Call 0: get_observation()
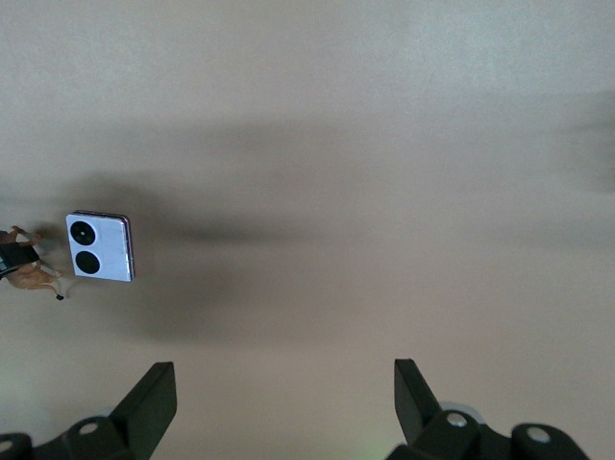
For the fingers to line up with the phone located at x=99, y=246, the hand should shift 24.5 cm left.
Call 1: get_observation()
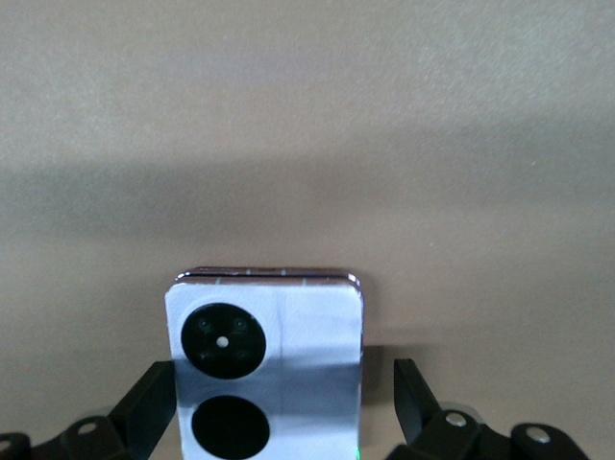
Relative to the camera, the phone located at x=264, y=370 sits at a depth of 14.1 cm.
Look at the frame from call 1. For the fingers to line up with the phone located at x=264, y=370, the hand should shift 0.6 cm left.
